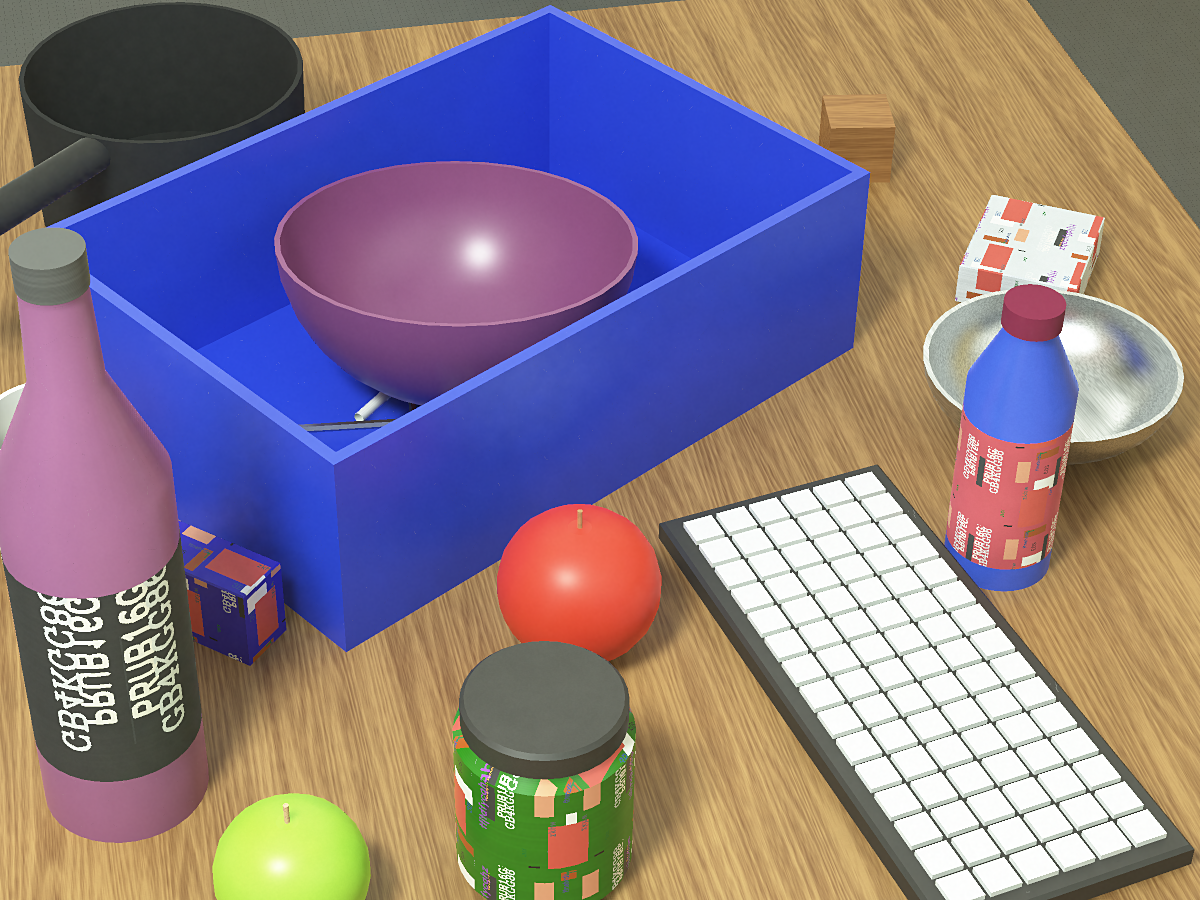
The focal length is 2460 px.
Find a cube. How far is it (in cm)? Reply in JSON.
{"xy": [859, 132], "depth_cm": 155.2}
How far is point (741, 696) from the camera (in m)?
1.207
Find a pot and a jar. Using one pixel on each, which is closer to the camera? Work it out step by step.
Pot: pixel (143, 99), depth: about 158.6 cm
Jar: pixel (544, 774), depth: about 103.7 cm
Comparison: 103.7 < 158.6
Answer: jar
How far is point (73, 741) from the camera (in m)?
1.087
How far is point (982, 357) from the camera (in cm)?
121.4
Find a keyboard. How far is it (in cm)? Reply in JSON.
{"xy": [920, 698], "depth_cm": 118.3}
